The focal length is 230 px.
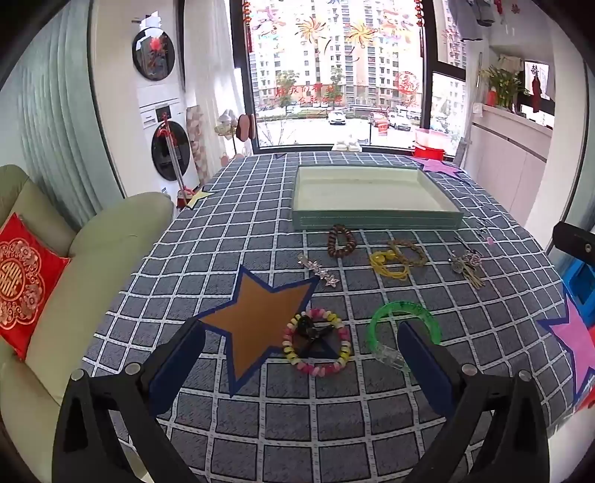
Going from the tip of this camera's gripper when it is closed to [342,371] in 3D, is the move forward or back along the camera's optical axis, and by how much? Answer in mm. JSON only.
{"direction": "forward", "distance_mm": 51}

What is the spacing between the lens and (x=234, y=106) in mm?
1753

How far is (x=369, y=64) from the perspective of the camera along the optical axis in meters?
1.514

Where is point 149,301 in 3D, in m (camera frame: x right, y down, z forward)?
(-0.199, 0.063, 0.252)

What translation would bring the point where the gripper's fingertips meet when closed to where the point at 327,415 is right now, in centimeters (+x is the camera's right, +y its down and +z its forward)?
(2.2, 9.6, 2.1)

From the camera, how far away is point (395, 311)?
0.224 m

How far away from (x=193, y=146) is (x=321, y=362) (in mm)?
2094

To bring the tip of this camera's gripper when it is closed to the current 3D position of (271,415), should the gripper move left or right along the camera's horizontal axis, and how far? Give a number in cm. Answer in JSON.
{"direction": "left", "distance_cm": 2.3}

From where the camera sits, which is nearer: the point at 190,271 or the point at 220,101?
the point at 190,271

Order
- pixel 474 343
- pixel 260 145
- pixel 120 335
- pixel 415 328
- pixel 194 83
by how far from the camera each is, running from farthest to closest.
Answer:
1. pixel 260 145
2. pixel 194 83
3. pixel 120 335
4. pixel 474 343
5. pixel 415 328

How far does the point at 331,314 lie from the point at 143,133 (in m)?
1.254

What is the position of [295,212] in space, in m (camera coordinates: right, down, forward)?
(-0.007, -0.060, 0.328)

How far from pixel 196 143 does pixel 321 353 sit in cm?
210.0

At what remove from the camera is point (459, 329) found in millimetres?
194

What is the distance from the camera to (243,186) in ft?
1.627

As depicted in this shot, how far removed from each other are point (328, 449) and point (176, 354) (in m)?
0.143

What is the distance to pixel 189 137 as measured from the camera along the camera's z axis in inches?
65.19

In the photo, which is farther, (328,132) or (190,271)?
(328,132)

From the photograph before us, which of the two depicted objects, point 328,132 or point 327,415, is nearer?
point 327,415

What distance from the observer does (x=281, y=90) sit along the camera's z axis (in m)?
1.777

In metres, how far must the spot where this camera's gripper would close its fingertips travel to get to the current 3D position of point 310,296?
0.121

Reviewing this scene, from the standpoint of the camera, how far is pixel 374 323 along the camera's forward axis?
0.207 metres

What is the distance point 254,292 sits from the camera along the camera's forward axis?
0.258 meters

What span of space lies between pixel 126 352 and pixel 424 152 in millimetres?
2236

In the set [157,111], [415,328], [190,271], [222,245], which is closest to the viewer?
[415,328]

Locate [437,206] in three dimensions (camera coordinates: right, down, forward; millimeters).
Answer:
(272, -93, 387)

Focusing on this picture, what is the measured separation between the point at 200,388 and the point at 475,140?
2.530 m
